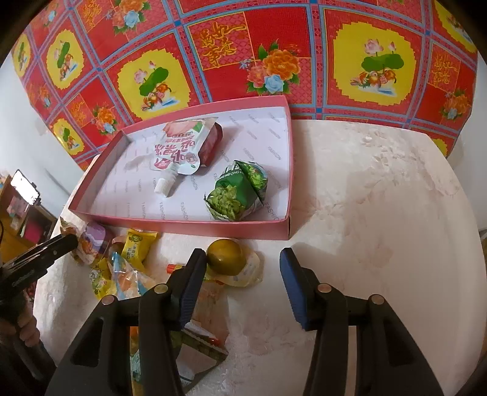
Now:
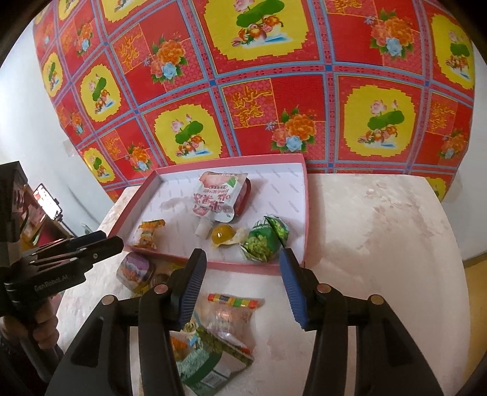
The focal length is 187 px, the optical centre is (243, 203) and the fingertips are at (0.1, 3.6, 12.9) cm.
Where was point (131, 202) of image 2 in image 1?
[93, 167]
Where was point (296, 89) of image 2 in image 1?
[275, 22]
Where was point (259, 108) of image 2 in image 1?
[231, 45]
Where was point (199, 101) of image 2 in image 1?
[163, 45]
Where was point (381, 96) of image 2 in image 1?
[376, 36]
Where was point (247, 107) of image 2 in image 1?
[217, 45]
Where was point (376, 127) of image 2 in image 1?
[371, 69]
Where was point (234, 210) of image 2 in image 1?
[200, 159]
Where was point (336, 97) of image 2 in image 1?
[323, 31]
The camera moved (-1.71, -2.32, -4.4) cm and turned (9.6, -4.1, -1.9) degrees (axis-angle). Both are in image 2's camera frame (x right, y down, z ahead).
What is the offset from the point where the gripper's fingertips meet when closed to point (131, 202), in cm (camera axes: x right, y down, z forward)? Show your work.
Match in image 1: (93, 167)
Lens distortion: too large to triangulate
Depth ≈ 28.6 cm
Right of the camera ≈ -19.8 cm
Down from the camera ≈ -0.3 cm
Offset = (right, down, depth) - fingertips = (-19.8, -0.3, 28.6) - (0.1, 3.6, 12.9) = (-19.9, -3.9, 15.7) cm
If I closed now, would that point be between the fingertips? no
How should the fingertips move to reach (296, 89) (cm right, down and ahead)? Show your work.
Match in image 1: (275, 22)
Lens distortion: too large to triangulate
Depth ≈ 19.3 cm
Right of the camera ≈ 6.5 cm
Down from the camera ≈ -14.1 cm
Offset = (right, down, depth) - fingertips = (6.5, -14.1, 19.3) - (0.1, 3.6, 12.9) = (6.4, -17.7, 6.4) cm
If I closed now, would that point be between the fingertips? no
